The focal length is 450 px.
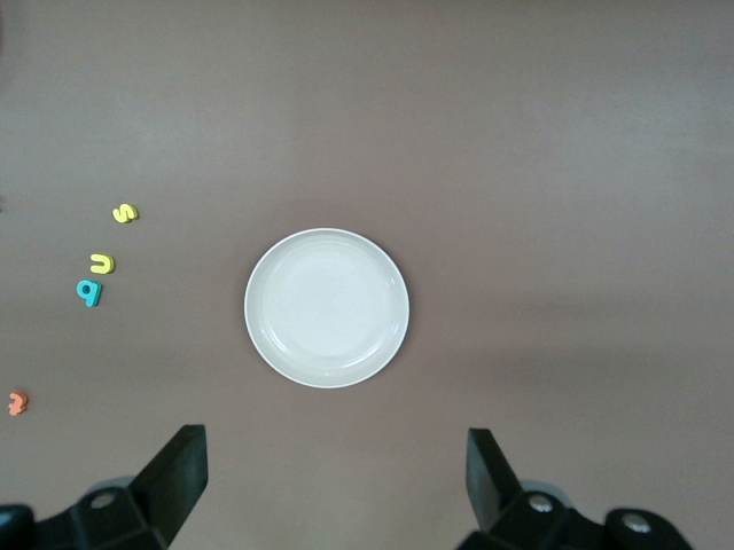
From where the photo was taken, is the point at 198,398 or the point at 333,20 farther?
the point at 198,398

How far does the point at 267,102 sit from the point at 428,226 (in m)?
0.240

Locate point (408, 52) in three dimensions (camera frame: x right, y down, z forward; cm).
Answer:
(4.5, -25.9, 50.9)

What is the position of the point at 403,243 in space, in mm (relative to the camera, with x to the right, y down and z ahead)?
(41, -41, 545)

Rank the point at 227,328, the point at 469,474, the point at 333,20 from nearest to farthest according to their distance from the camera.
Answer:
the point at 469,474 → the point at 333,20 → the point at 227,328

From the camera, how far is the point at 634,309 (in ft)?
1.821

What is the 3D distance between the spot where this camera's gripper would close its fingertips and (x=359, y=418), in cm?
44.0

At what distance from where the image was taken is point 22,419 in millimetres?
593

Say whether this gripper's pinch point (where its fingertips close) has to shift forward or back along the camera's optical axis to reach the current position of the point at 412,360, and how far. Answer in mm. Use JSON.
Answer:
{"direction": "forward", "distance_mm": 406}

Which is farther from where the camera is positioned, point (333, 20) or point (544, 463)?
point (544, 463)

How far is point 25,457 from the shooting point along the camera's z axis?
602 millimetres

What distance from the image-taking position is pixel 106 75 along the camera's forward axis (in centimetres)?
51.8

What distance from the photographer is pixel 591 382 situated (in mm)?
571

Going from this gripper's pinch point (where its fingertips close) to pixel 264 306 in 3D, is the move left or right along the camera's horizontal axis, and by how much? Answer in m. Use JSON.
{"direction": "left", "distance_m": 0.120}

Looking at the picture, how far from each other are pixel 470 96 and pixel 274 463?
1.743ft

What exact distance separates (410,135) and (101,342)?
18.59 inches

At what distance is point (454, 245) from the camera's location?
1.787ft

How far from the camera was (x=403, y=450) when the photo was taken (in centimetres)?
59.2

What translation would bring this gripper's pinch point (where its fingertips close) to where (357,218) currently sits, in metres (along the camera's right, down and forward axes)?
(-0.005, -0.131, 0.377)

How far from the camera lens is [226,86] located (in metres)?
0.518

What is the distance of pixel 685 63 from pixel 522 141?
0.664 ft

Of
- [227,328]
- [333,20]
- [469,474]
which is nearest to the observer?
[469,474]

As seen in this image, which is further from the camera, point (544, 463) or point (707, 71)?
point (544, 463)

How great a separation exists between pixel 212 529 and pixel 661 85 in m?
0.812

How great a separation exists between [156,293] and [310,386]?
229 millimetres

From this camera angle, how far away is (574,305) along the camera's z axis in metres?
0.555

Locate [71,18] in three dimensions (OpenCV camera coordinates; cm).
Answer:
(-34.5, -29.9, 50.9)
